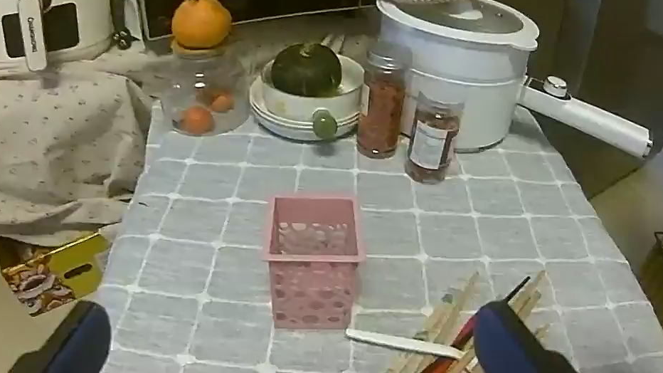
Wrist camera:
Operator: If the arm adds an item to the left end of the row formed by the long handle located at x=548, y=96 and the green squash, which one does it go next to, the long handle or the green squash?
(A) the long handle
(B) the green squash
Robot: B
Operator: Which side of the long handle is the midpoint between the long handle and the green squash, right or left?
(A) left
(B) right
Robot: A
